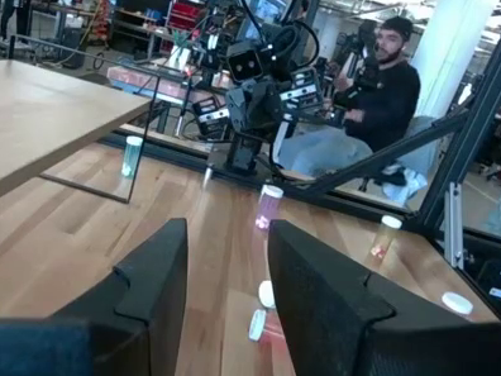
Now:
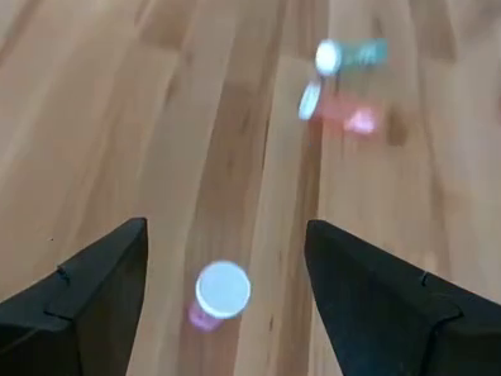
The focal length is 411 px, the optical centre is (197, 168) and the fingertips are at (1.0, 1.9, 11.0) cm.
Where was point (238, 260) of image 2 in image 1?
out of view
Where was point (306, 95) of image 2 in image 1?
[254, 320]
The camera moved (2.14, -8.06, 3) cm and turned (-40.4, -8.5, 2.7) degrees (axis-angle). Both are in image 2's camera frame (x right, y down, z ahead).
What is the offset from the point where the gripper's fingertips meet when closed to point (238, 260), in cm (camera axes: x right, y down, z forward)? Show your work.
Match in image 1: out of view, so can't triangulate
Depth by eye ≈ 27.4 cm
Right of the camera = (x - centre x) · depth / focal length = (238 - 197) · 27.4 / 411 = 2.7 cm
Down from the camera = (y - centre y) · depth / focal length = (260 - 168) · 27.4 / 411 = 6.1 cm
Offset = (right, down, depth) - fingertips = (2.7, 6.1, 27.4) - (1.0, 1.9, 11.0) = (1.7, 4.2, 16.4) cm
Would the fingertips close on that exact spot? no
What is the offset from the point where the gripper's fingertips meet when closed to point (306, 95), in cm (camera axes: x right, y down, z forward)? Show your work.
Match in image 1: (254, 320)
Lens distortion: small
Without the rotation = (254, 320) rotated by (40.4, 8.5, -2.7) degrees = (321, 12)
Parallax in y = 12 - 95 = -83 px
Pixels from centre = 12 - 168 = -156 px
Depth = (focal length · move down - pixels from centre · move ahead) / parallax = (411 · (-8.06) - (-156) · 3) / (-83) = (-3312.66 - (-468)) / (-83) = -2844.66 / (-83) = 34.3 cm
Right of the camera = (x - centre x) · depth / focal length = (306 - 197) · 34.3 / 411 = 9.1 cm
Down from the camera = (y - centre y) · depth / focal length = (95 - 168) · 34.3 / 411 = -6.1 cm
Offset = (right, down, depth) - fingertips = (9.1, -6.1, 34.3) - (1.0, 1.9, 11.0) = (8.1, -8.0, 23.3) cm
Would the fingertips close on that exact spot? no
